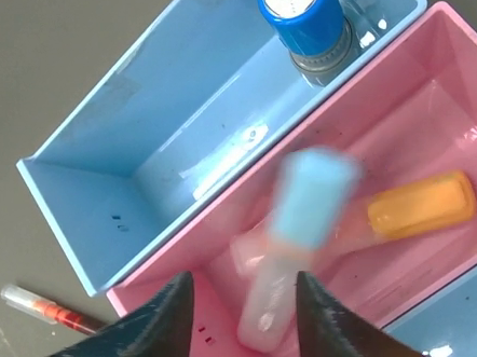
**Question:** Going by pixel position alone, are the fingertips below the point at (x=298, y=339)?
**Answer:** No.

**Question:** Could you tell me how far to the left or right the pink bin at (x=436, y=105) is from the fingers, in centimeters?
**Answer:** 8.9cm to the right.

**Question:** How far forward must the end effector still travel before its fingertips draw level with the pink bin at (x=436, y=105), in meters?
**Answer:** 0.089m.

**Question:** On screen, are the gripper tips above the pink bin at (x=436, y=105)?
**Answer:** No.

